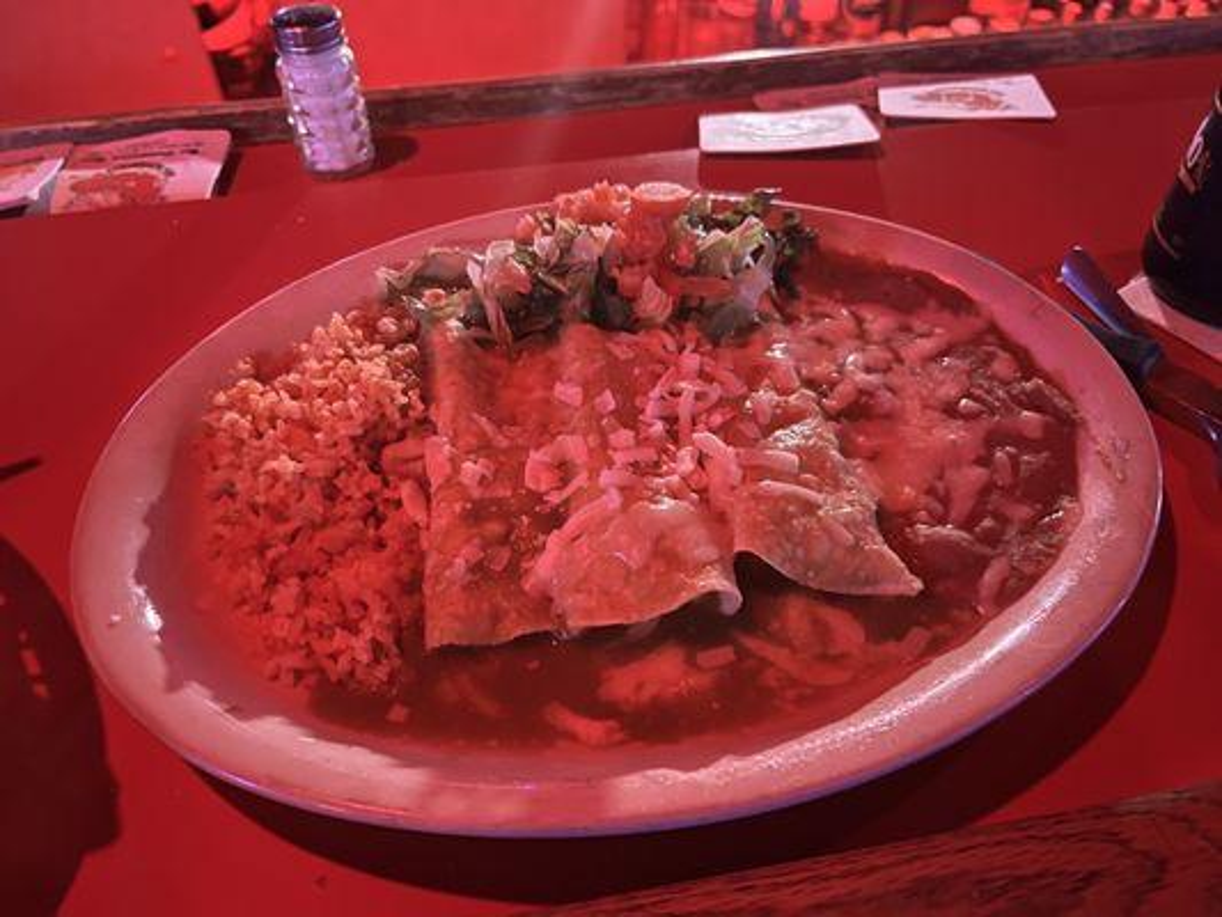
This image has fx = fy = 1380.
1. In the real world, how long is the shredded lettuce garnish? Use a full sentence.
Lengthwise, the shredded lettuce garnish comes in at around 15.6 cm.
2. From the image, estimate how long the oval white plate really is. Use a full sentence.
The estimated length of the oval white plate is 29.8 cm.
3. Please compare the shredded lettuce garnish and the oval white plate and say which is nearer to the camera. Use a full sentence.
Between the oval white plate and the shredded lettuce garnish, the nearer to the camera turns out to be the oval white plate.
